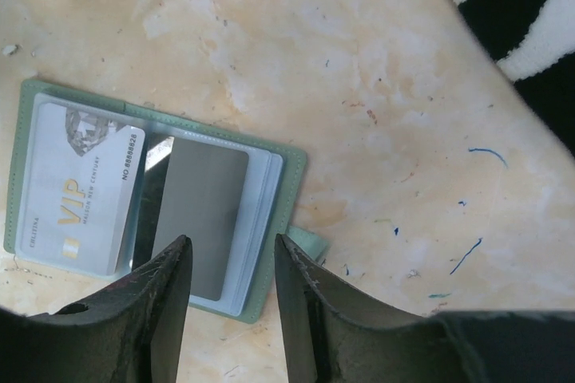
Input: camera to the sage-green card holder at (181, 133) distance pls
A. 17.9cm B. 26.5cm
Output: A
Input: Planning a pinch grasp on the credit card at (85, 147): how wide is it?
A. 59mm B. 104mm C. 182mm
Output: A
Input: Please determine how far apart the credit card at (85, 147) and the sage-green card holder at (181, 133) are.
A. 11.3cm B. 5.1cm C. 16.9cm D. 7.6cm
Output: B
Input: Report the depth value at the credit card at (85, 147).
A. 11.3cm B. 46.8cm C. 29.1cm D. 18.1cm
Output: D
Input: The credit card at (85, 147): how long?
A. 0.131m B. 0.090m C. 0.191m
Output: B
